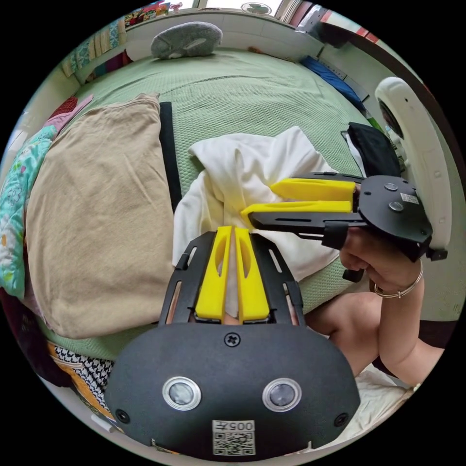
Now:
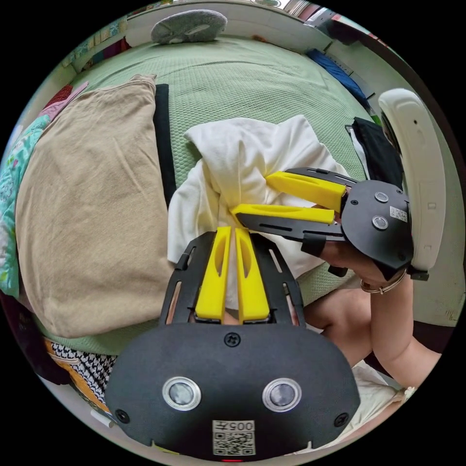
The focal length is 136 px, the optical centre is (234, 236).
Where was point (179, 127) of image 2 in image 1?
[183, 143]
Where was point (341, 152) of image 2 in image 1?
[337, 158]
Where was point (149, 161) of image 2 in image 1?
[157, 176]
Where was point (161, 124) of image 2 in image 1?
[167, 140]
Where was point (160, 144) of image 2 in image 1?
[166, 160]
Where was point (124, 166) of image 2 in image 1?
[136, 181]
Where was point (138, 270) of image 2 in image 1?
[148, 273]
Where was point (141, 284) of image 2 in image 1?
[150, 286]
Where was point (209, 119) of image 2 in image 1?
[210, 135]
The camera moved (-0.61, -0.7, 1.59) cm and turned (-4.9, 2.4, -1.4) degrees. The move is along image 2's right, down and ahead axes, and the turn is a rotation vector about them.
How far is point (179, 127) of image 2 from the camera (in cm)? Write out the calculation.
In image 1: (183, 143)
Lens distortion: too large to triangulate
Estimated depth ≈ 21.2 cm
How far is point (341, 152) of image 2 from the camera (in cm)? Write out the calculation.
In image 1: (337, 158)
Lens distortion: too large to triangulate
Estimated depth ≈ 30.3 cm
